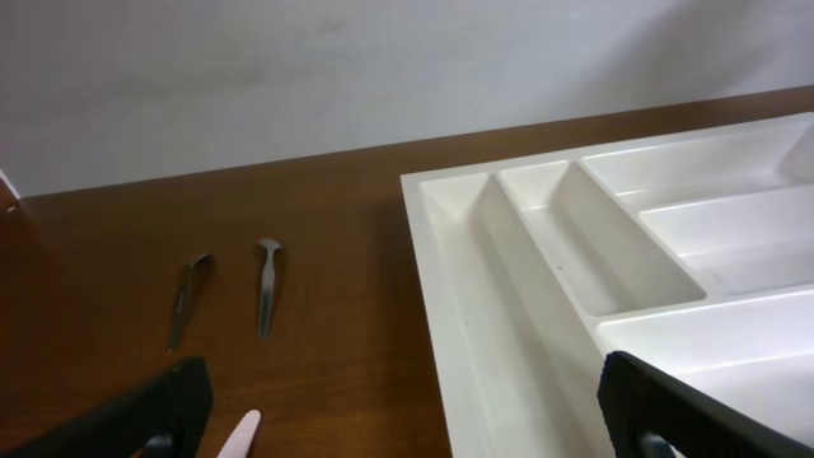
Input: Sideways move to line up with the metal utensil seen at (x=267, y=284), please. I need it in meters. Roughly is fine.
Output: left: 0.13 m
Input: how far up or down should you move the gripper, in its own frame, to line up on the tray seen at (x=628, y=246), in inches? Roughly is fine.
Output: down: 3 in
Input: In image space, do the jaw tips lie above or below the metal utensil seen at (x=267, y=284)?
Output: below
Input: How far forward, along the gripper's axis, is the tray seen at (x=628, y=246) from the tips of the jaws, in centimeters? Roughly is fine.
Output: 23 cm
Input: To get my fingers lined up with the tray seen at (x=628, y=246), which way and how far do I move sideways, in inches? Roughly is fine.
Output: right: 7 in
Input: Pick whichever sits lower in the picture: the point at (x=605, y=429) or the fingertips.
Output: the point at (x=605, y=429)
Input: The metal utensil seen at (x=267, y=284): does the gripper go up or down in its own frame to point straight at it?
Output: down
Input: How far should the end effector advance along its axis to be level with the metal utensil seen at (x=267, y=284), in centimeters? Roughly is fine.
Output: 24 cm
